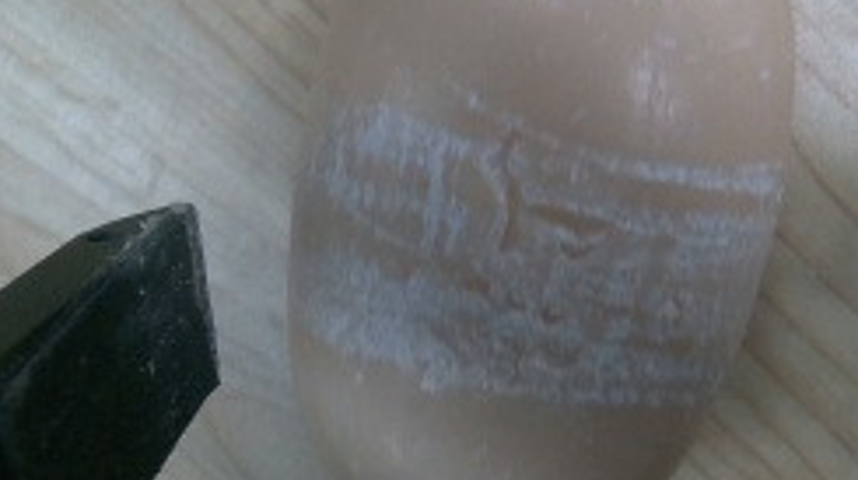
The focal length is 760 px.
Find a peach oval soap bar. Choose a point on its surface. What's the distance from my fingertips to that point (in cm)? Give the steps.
Where the fingertips would meet: pixel (598, 250), depth ≈ 11.2 cm
Peach oval soap bar: pixel (551, 187), depth ≈ 7.3 cm
Forward = object depth - fingertip depth = 7.3 - 11.2 = -3.9 cm
Right of the fingertips ≈ -0.8 cm
Down from the fingertips ≈ -0.8 cm
Total distance = sqrt(forward^2 + right^2 + down^2) = sqrt((-3.9)^2 + (-0.8)^2 + (-0.8)^2) = 4.1 cm
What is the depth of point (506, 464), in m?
0.081
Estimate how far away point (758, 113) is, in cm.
7.6
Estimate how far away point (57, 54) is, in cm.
10.6
